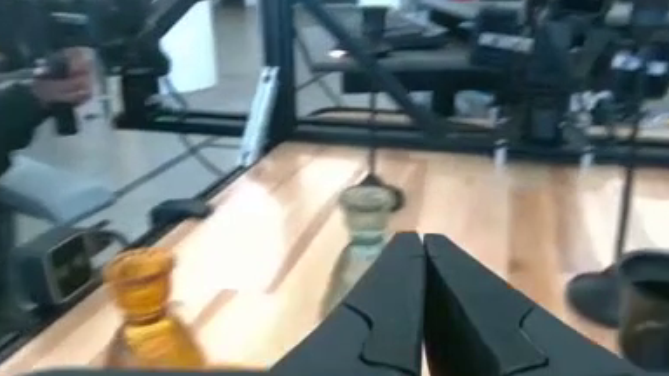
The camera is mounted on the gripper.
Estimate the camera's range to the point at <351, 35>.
74.1 centimetres.
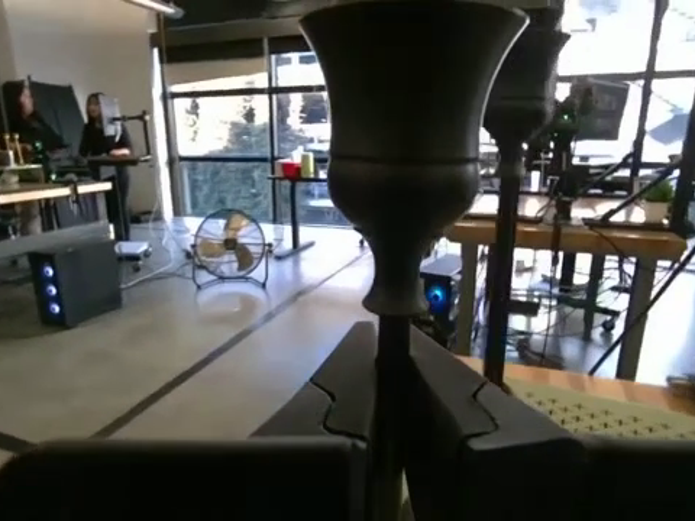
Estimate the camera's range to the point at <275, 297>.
349.4 centimetres.
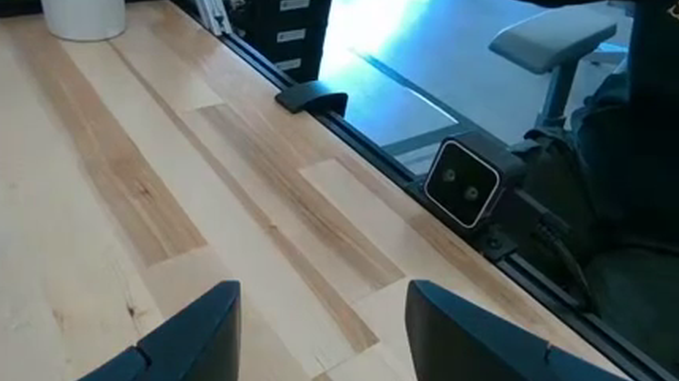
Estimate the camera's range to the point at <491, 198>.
31.5 centimetres.
